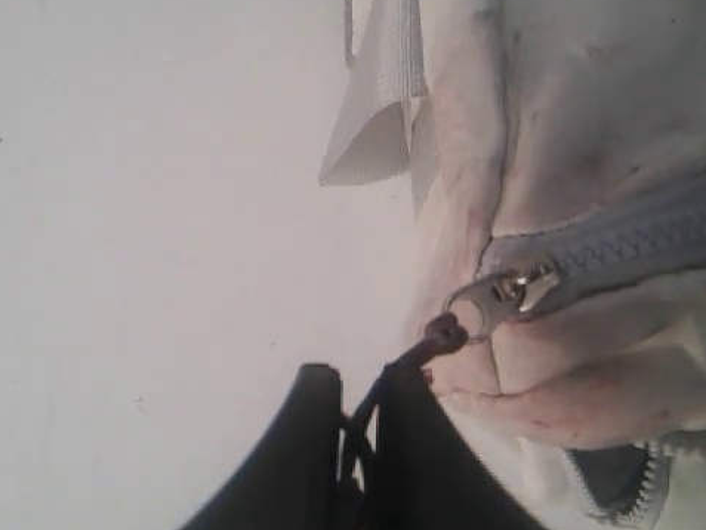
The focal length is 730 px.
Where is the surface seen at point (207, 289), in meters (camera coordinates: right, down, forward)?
(-0.075, 0.013, 0.380)

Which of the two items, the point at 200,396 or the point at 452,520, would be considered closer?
the point at 452,520

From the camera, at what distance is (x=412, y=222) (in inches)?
13.77

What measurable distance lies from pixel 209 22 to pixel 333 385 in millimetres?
354

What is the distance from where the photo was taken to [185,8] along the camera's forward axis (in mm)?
423

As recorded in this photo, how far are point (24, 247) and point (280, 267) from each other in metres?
0.165

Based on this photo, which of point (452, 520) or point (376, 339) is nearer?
point (452, 520)

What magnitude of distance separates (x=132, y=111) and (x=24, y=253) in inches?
4.06

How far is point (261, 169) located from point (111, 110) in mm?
110

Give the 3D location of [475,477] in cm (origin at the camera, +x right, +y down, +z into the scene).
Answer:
(1.4, 2.5, 8.7)

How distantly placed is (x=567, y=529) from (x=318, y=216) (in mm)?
178

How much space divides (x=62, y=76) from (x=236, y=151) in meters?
0.137

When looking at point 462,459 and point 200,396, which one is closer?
point 462,459

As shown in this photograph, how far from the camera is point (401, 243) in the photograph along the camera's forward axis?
350mm

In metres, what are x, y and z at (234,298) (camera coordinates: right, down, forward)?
(-0.060, 0.017, 0.373)

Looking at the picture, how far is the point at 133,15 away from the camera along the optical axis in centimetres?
43.4

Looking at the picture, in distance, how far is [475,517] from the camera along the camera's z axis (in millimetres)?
77

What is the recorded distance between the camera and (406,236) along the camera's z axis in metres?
0.350

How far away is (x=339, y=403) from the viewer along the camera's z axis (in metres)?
0.103

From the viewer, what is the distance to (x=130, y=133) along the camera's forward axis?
0.418 metres

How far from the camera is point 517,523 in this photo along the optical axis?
0.077 metres
